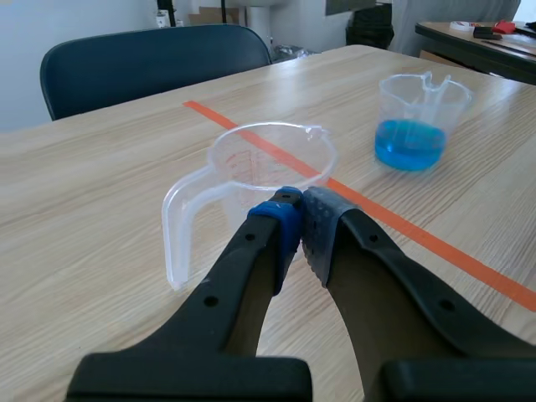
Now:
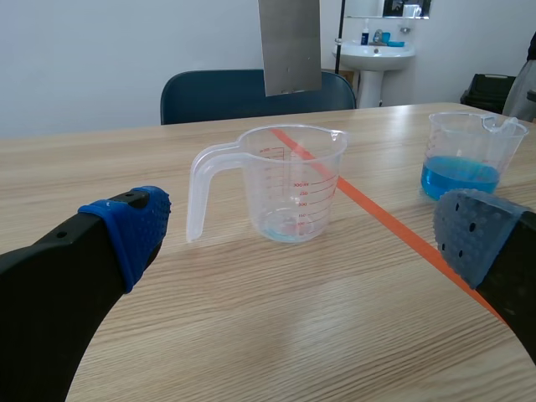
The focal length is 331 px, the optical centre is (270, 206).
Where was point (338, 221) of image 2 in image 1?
hidden
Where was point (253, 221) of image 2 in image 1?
hidden
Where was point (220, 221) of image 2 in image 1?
[196, 247]
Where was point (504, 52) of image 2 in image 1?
out of view
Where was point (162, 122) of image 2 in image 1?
[53, 116]
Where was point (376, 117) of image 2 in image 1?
[296, 73]
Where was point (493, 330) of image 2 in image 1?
[494, 301]
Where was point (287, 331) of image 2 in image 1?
[331, 368]
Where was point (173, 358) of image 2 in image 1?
out of view
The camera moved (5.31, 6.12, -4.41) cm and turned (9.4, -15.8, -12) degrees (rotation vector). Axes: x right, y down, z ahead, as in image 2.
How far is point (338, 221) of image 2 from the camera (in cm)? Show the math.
Match in image 1: hidden, so can't triangulate
Depth by eye: about 33.1 cm
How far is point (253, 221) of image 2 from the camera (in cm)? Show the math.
Match in image 1: hidden, so can't triangulate
Depth by eye: about 30.2 cm
